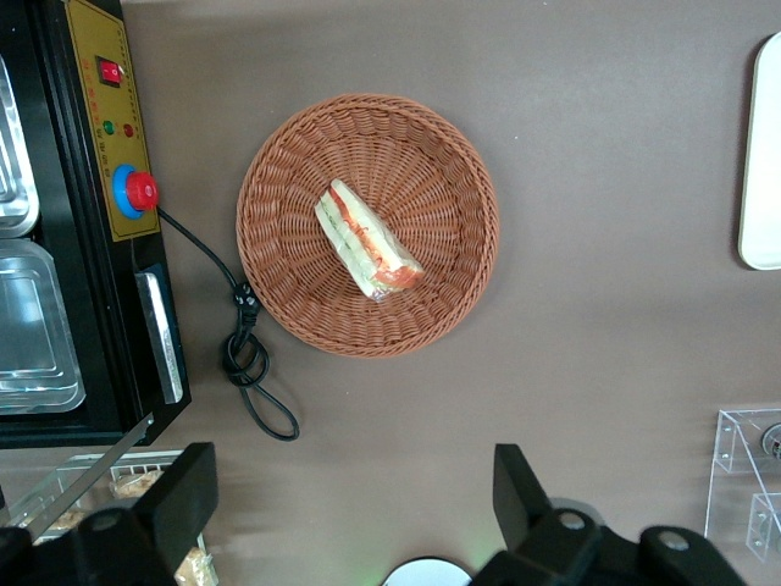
1. How far does the hand need to go straight ahead to be even with the basket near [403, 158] in centimeters? Digits only.
41.0
2. In the left-right direction, how far is the basket from the fingers in centimeters? Digits only. Positive means right.
2.5
3. I'm the arm. In my wrist camera, how far is the basket above or below where I'm pointing in centimeters? Digits only. Use signs: + is down.
-14.9
